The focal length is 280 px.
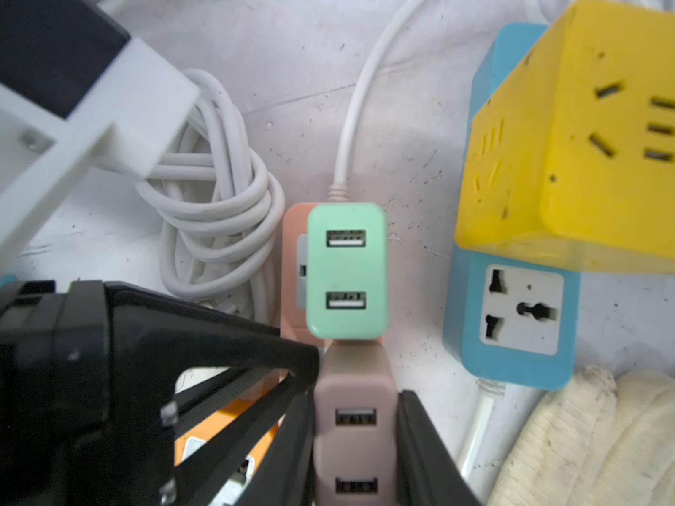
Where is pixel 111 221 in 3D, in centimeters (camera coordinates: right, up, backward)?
(-14.2, 1.9, -18.7)

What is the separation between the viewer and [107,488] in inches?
2.77

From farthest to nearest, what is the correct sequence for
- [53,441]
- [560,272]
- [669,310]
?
[669,310], [560,272], [53,441]

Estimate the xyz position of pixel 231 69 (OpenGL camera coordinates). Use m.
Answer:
(-0.067, 0.109, -0.182)

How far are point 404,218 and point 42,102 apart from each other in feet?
0.467

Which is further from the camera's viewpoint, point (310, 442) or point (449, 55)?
point (449, 55)

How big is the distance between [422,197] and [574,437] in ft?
0.443

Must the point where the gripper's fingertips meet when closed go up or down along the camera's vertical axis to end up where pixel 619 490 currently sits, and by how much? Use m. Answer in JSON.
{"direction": "down", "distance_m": 0.058}

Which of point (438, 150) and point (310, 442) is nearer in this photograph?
point (310, 442)

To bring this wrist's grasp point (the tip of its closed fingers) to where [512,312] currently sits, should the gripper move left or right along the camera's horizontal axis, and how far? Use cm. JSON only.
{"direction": "right", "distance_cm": 7.3}

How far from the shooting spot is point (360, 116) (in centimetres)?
16.9

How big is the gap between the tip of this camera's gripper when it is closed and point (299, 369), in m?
0.033

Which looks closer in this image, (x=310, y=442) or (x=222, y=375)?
(x=310, y=442)

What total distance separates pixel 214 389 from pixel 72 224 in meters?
0.147

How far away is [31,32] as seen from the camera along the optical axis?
6.9 centimetres

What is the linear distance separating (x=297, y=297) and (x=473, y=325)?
8.2 centimetres

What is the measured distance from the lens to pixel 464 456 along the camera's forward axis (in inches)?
5.65

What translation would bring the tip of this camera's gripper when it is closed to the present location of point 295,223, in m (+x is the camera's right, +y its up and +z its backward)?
(-0.026, 0.062, -0.041)

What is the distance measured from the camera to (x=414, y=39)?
0.168 metres

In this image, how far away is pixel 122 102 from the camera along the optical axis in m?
0.080

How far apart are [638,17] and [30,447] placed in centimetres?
16.4

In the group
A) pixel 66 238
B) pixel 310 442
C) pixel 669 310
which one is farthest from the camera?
pixel 66 238

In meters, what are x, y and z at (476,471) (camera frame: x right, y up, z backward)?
(0.075, -0.109, -0.149)

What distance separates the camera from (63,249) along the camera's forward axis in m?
0.190

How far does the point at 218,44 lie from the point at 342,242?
0.173m

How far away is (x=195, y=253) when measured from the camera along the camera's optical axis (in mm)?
143

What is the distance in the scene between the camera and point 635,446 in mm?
129
